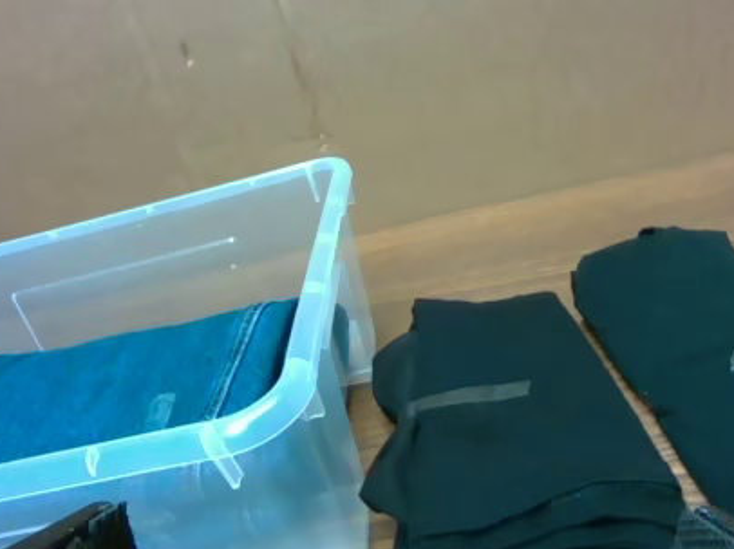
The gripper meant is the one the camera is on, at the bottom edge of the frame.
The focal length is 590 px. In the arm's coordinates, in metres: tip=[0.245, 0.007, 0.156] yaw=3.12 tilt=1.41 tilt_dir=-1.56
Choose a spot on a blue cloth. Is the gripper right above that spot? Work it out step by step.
Blue cloth: pixel (38, 403)
Where the gripper would land: below the picture
Offset right in the picture ≈ -0.249 m
Offset up in the picture ≈ 0.203 m
Picture right, in the arm's axes = (cos(yaw), sin(yaw)) = (cos(3.12), sin(3.12)) = (-1.000, 0.022)
Picture up, in the arm's axes = (-sin(yaw), cos(yaw)) = (-0.022, -1.000)
Move = offset right * picture right + offset up * picture up = -0.249 * (-1.000, 0.022) + 0.203 * (-0.022, -1.000) = (0.245, -0.208) m
Target = tip + move = (0.245, 0.007) + (0.245, -0.208) = (0.490, -0.201) m
Distance to move = sqrt(0.245^2 + (-0.208)^2) = 0.321 m
Lined up (within 0.02 m)? 0.321 >= 0.02, so no
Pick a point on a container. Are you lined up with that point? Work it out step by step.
Container: pixel (235, 484)
Where the gripper would land: below the picture
Offset right in the picture ≈ -0.076 m
Offset up in the picture ≈ 0.078 m
Picture right, in the arm's axes = (cos(yaw), sin(yaw)) = (cos(3.12), sin(3.12)) = (-1.000, 0.022)
Picture up, in the arm's axes = (-sin(yaw), cos(yaw)) = (-0.022, -1.000)
Move = offset right * picture right + offset up * picture up = -0.076 * (-1.000, 0.022) + 0.078 * (-0.022, -1.000) = (0.074, -0.080) m
Target = tip + move = (0.245, 0.007) + (0.074, -0.080) = (0.319, -0.073) m
Distance to move = sqrt(0.074^2 + (-0.080)^2) = 0.109 m
Lined up (within 0.02 m)? 0.109 >= 0.02, so no
